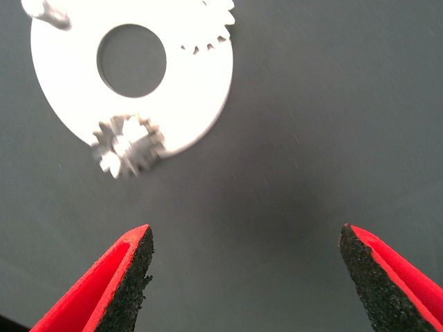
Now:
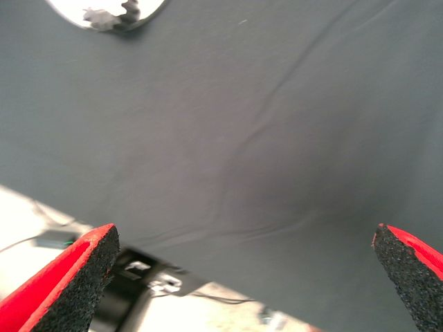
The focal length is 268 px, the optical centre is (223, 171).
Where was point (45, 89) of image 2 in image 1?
[18, 191]
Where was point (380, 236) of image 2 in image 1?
on the gripper
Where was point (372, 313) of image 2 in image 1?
out of view
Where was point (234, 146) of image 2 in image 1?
[227, 289]
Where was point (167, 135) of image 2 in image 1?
[160, 267]
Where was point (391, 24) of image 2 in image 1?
[393, 224]
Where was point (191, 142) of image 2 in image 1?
[184, 278]
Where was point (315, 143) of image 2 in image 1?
[304, 299]
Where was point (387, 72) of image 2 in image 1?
hidden
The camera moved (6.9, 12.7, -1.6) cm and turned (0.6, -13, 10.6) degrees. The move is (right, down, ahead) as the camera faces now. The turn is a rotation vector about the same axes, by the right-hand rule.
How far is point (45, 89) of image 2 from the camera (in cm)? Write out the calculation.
In image 1: (18, 191)
Lens distortion: too large to triangulate
Depth ≈ 26.4 cm
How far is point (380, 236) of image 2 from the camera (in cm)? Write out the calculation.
In image 1: it moves with the camera, so can't triangulate
Depth ≈ 9.3 cm
